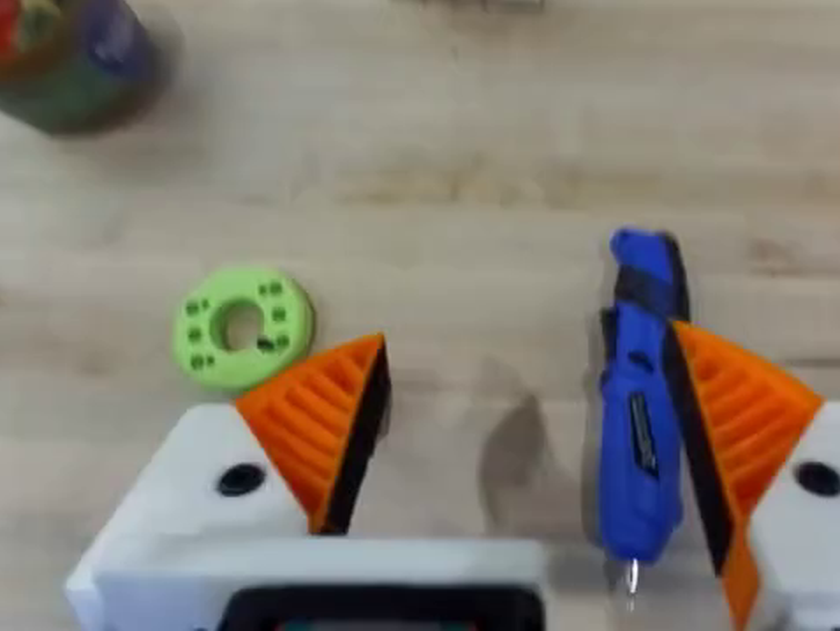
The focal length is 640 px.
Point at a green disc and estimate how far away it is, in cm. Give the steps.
Location: (224, 367)
Opposite edges: (175, 329), (312, 329)
Apparent size = 312 - 175 = 137 px
True size ≈ 9.2 cm
Distance from the camera = focal length × true size / apparent size = 640 × 9.2 / 137 = 43.0 cm
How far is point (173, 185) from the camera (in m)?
0.49
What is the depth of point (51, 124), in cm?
48.3
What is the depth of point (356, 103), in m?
0.50
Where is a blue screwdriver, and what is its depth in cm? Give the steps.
Location: (638, 475)
Opposite edges: (635, 595), (648, 233)
Apparent size = √((648 - 635)² + (595 - 233)²) = 362 px
True size ≈ 22.0 cm
Distance from the camera = focal length × true size / apparent size = 640 × 22.0 / 362 = 38.9 cm
